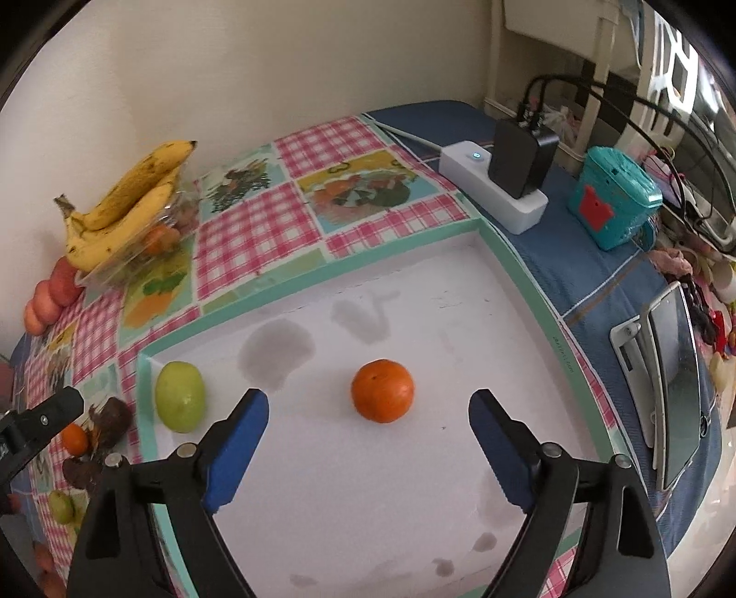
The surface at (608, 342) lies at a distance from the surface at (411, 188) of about 9 in.
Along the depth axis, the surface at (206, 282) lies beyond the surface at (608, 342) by 2 in.
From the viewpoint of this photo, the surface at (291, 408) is 7 in away.
